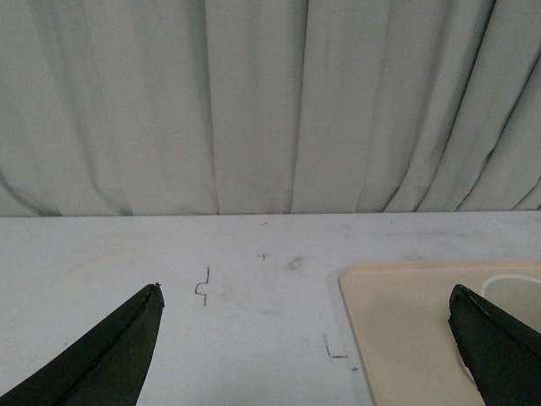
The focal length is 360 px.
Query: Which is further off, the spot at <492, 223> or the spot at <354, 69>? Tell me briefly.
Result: My answer is the spot at <492, 223>.
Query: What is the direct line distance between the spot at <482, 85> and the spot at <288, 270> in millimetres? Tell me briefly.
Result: It comes to 357 mm.
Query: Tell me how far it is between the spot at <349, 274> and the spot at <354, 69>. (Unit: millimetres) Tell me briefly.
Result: I get 265 mm.
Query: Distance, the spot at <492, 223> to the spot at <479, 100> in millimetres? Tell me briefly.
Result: Somewhere around 224 mm.
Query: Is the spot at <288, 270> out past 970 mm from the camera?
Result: No.
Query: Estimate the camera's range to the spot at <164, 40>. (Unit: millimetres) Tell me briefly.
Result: Approximately 421 mm.
